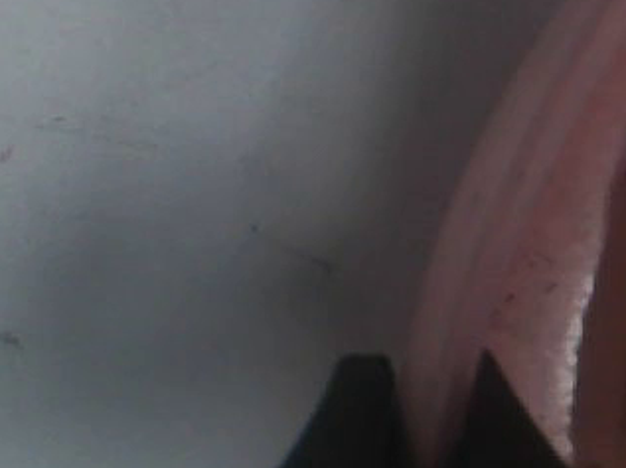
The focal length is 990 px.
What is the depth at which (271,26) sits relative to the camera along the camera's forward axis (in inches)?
5.21

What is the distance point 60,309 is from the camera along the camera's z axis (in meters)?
0.141

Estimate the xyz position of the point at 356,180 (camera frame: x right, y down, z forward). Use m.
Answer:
(0.006, -0.008, 0.140)

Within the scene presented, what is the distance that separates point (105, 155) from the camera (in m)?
0.135

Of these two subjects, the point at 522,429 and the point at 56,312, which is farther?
the point at 56,312

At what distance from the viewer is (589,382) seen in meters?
0.126

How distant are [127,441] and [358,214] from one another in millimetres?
47

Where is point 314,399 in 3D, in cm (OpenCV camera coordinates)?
(0.0, 2.5, 15.0)

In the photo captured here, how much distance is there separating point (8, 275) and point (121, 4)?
0.130 ft

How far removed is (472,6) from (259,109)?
0.033 metres

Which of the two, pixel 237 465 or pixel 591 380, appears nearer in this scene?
pixel 591 380

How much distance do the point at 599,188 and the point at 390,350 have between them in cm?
4.4

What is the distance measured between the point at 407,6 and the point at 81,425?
7.5cm

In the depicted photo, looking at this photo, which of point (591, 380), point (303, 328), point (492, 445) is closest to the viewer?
point (492, 445)

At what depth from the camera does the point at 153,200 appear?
138mm

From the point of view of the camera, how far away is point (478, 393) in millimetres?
103

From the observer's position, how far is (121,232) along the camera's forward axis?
138mm

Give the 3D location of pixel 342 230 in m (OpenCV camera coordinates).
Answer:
(0.004, -0.001, 0.142)

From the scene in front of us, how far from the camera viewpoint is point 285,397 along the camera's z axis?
0.489 feet

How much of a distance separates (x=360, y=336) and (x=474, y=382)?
0.042m

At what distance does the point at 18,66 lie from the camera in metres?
0.130

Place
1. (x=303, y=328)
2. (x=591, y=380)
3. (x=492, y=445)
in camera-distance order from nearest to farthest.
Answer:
1. (x=492, y=445)
2. (x=591, y=380)
3. (x=303, y=328)

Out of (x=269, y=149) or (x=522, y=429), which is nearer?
(x=522, y=429)
